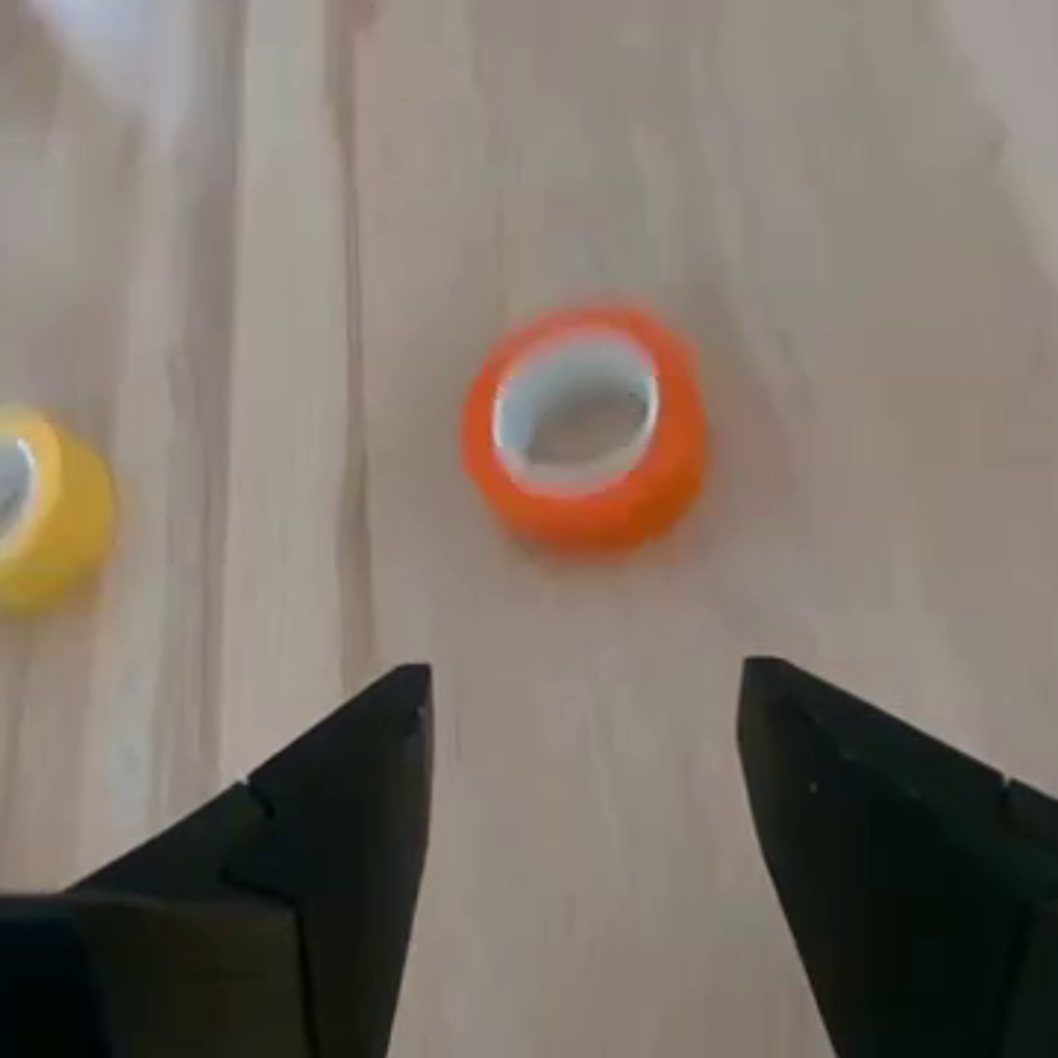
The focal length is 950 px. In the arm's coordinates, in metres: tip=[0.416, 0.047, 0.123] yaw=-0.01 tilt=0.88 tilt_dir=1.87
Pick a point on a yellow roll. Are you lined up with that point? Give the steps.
Yellow roll: at (7, 509)
Going straight down, the gripper lands at: (723, 845)
Gap right in the image ≈ -0.206 m
Gap up in the image ≈ 0.106 m
Image right, in the arm's axes = (cos(yaw), sin(yaw)) = (cos(-0.01), sin(-0.01)) = (1.000, -0.010)
Image up, in the arm's axes = (-sin(yaw), cos(yaw)) = (0.010, 1.000)
Move = gap right * image right + gap up * image up = -0.206 * (1.000, -0.010) + 0.106 * (0.010, 1.000) = (-0.205, 0.108) m
Target = tip + move = (0.416, 0.047) + (-0.205, 0.108) = (0.211, 0.155) m
Distance to move = sqrt((-0.205)^2 + 0.108^2) = 0.232 m
Lined up (within 0.02 m)? 0.232 >= 0.02, so no
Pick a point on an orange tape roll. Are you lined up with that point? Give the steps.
Orange tape roll: at (583, 430)
Going straight down, the gripper lands at: (723, 845)
Gap right in the image ≈ -0.023 m
Gap up in the image ≈ 0.103 m
Image right, in the arm's axes = (cos(yaw), sin(yaw)) = (cos(-0.01), sin(-0.01)) = (1.000, -0.010)
Image up, in the arm's axes = (-sin(yaw), cos(yaw)) = (0.010, 1.000)
Move = gap right * image right + gap up * image up = -0.023 * (1.000, -0.010) + 0.103 * (0.010, 1.000) = (-0.022, 0.103) m
Target = tip + move = (0.416, 0.047) + (-0.022, 0.103) = (0.394, 0.150) m
Distance to move = sqrt((-0.022)^2 + 0.103^2) = 0.105 m
Lined up (within 0.02 m)? 0.105 >= 0.02, so no
